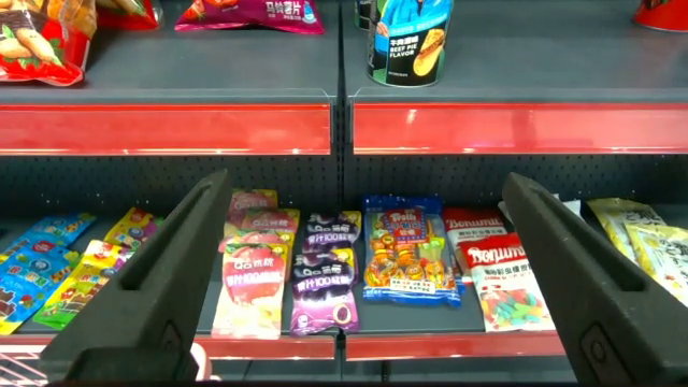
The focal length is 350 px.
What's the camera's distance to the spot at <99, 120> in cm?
Approx. 27.6 cm.
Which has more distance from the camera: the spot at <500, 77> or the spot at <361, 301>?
The spot at <361, 301>.
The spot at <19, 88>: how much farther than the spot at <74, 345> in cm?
Approx. 22.5 cm.
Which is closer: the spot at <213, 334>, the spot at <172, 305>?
The spot at <172, 305>.
